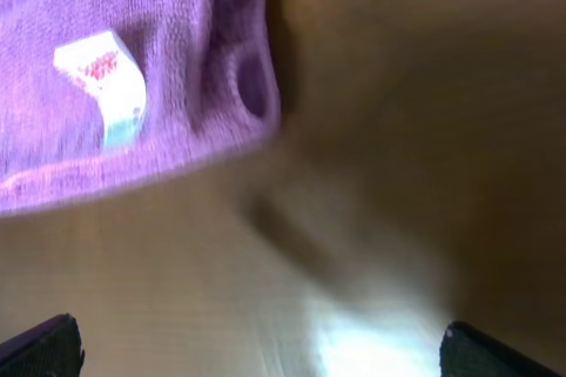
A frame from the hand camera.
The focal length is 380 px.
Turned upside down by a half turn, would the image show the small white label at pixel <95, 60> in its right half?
yes
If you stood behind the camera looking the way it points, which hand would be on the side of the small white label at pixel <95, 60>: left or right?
left
